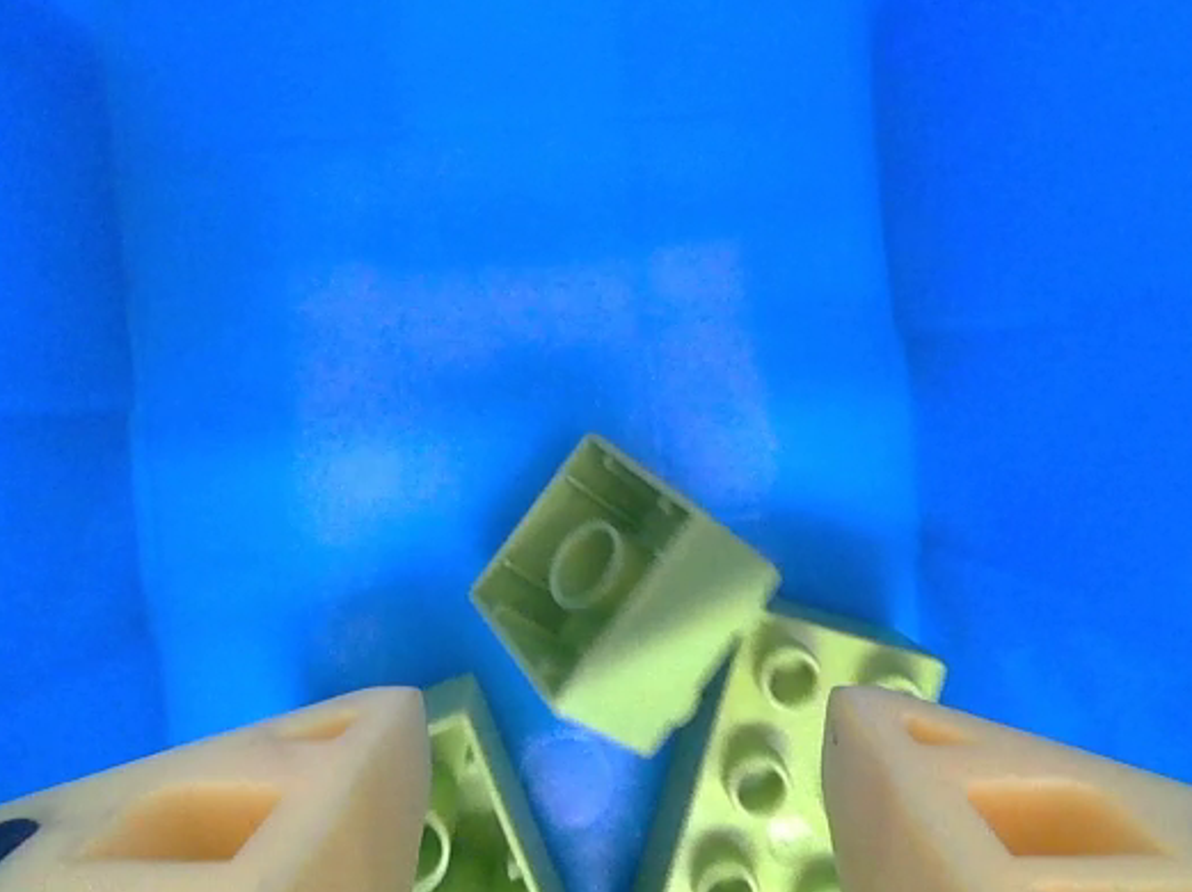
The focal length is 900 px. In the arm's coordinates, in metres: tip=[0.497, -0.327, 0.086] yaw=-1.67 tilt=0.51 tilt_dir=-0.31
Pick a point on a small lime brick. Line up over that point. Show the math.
Small lime brick: at (614, 593)
Where the gripper would land: (605, 681)
Offset right in the picture ≈ 0.002 m
Offset up in the picture ≈ 0.010 m
Picture right, in the arm's axes = (cos(yaw), sin(yaw)) = (cos(-1.67), sin(-1.67)) = (-0.099, -0.995)
Picture up, in the arm's axes = (-sin(yaw), cos(yaw)) = (0.995, -0.099)
Move = offset right × picture right + offset up × picture up = 0.002 × (-0.099, -0.995) + 0.010 × (0.995, -0.099) = (0.010, -0.003) m
New position = tip + move = (0.497, -0.327) + (0.010, -0.003) = (0.507, -0.330) m
Length of the move = √(0.010² + (-0.003)²) = 0.010 m
Lined up before moving (within 0.02 m)? 0.010 < 0.02, so yes
